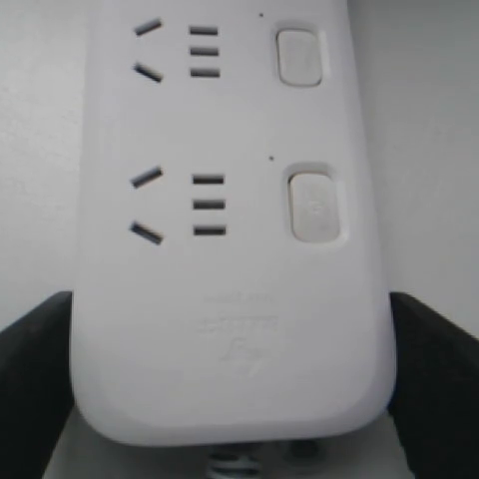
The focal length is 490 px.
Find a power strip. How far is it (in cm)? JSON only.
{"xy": [233, 318], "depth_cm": 10.2}
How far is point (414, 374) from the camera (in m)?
0.10
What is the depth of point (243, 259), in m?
0.11
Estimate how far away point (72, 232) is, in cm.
13.7
